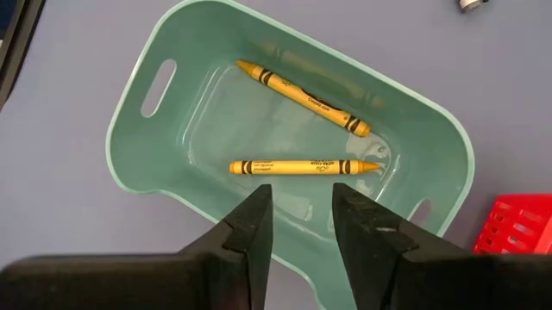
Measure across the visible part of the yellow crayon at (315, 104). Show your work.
Physical span ≈ 9.3 cm
Endpoints: (237, 61), (367, 132)
Apparent span = sqrt((367 - 237)^2 + (132 - 61)^2) = 148 px
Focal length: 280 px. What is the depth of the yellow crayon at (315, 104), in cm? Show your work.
Depth = focal length * physical span / apparent span = 280 * 9.3 / 148 = 17.6 cm
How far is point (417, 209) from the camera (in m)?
0.148
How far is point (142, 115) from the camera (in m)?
0.148
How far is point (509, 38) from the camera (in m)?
0.162
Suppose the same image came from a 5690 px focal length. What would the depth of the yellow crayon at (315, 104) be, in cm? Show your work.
Depth = focal length * physical span / apparent span = 5690 * 9.3 / 148 = 357.5 cm
